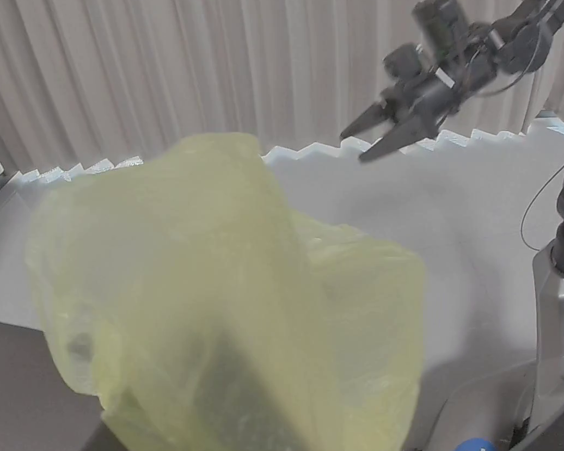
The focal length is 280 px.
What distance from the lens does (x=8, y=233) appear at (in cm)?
104.9

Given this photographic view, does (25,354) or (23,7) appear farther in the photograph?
(23,7)

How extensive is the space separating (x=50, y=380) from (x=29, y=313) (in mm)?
791

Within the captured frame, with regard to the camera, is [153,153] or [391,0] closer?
[391,0]

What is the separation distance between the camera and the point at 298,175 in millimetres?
1367

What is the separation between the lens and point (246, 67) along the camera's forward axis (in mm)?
1152

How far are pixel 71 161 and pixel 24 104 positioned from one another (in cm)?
46.4

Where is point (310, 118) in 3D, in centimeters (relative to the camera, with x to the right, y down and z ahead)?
(16.0, -51.8, 137.2)

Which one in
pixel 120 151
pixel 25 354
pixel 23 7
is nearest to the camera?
pixel 25 354

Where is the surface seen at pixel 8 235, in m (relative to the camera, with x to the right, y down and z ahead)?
(-1.410, 0.122, 1.039)

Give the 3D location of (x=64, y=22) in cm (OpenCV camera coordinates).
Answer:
(-95.7, -94.1, 81.8)

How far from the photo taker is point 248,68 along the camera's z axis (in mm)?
1152

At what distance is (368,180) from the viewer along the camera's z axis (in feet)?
4.37

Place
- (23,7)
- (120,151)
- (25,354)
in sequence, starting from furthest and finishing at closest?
1. (120,151)
2. (23,7)
3. (25,354)

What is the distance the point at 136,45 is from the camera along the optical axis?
1026 millimetres

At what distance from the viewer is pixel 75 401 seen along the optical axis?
285mm

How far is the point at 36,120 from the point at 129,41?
2.558 feet

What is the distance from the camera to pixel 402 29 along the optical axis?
1085 millimetres

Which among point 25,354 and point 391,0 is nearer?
point 25,354

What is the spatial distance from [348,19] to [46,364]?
1469mm

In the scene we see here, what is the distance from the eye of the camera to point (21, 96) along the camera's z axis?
100.5 centimetres

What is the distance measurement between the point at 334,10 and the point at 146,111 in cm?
102.2

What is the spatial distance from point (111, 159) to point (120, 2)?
87.3 cm
